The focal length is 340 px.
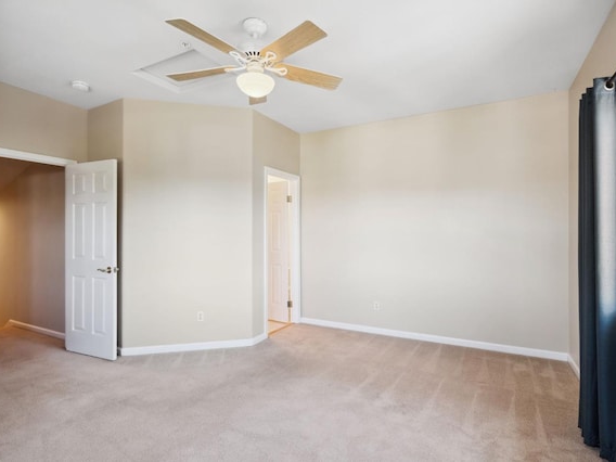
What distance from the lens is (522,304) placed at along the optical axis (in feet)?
11.6

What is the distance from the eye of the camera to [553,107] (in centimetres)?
336

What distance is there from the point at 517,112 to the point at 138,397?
4476mm

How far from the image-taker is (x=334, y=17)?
2219 millimetres

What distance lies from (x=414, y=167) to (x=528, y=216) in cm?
133

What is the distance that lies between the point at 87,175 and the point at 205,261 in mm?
1564

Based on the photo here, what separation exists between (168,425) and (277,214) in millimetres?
3184

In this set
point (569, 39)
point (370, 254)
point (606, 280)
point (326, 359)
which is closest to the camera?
point (606, 280)

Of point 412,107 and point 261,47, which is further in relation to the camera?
point 412,107

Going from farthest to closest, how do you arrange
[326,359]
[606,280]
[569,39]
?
[326,359] > [569,39] > [606,280]

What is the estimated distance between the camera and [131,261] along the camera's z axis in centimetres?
369

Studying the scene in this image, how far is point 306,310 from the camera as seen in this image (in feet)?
16.1

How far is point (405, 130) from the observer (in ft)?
13.7

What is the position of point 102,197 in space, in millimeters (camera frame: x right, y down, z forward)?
(-2158, -347, 3620)

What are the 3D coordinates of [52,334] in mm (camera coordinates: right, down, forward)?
(-3192, 1297, 4322)

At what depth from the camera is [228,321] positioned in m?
3.89

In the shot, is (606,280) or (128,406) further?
(128,406)

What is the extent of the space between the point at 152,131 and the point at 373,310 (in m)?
3.39

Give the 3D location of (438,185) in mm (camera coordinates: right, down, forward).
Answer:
(1549, -532, 3977)

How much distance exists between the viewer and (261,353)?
3.70 m

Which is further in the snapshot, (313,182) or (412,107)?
(313,182)

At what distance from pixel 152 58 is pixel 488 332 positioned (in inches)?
167

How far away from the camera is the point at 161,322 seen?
3738mm
